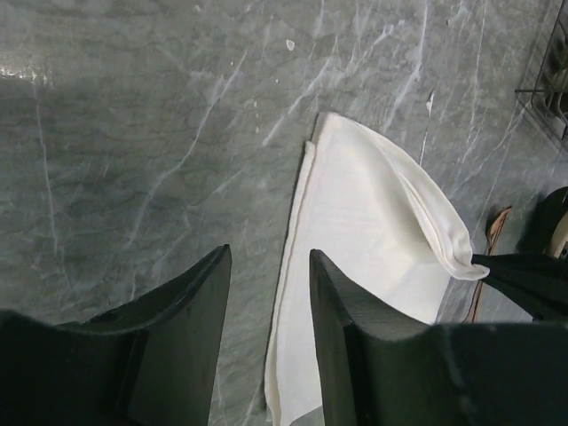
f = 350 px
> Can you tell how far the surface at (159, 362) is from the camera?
The camera is 7 cm from the surface at (159, 362).
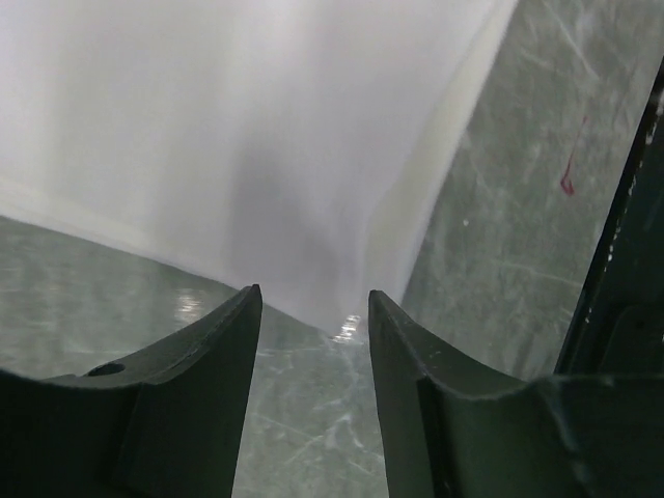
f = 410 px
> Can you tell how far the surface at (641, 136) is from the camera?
The camera is 21 cm from the surface at (641, 136).
